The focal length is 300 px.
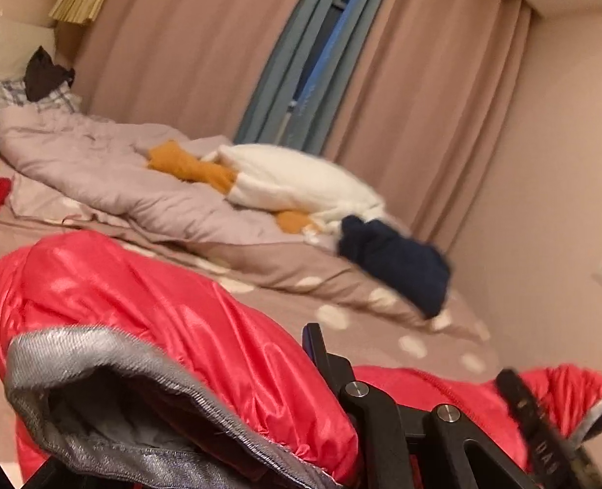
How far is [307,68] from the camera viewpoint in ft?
3.90

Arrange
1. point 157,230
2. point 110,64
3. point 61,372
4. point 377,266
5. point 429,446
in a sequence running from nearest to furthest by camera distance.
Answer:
point 61,372, point 429,446, point 157,230, point 377,266, point 110,64

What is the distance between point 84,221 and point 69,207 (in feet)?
0.23

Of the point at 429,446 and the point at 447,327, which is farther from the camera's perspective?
the point at 447,327

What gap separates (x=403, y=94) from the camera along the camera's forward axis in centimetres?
121.0

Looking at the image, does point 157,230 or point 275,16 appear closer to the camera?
point 157,230

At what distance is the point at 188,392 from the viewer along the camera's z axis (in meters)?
0.05

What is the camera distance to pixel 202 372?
0.06m

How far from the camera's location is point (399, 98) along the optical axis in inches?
47.93

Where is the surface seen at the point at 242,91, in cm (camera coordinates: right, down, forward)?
(-24.8, -67.6, 118.0)

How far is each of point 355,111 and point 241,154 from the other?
74.3cm

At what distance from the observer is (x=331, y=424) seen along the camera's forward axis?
0.06m

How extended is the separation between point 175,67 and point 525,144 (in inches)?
66.61

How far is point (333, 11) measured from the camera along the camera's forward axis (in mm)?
1109

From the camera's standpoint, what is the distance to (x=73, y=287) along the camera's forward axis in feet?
0.20

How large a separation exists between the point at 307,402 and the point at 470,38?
176.7cm

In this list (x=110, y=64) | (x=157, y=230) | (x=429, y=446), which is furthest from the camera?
(x=110, y=64)

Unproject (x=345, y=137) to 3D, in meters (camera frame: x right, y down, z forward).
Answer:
(0.200, -0.476, 1.272)

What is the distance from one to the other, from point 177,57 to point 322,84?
2.207 feet

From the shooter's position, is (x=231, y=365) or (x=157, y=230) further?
(x=157, y=230)

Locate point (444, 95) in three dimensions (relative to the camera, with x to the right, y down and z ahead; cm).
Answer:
(71.1, -72.7, 122.2)

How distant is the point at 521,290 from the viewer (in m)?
0.97

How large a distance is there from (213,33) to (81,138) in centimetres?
77.0
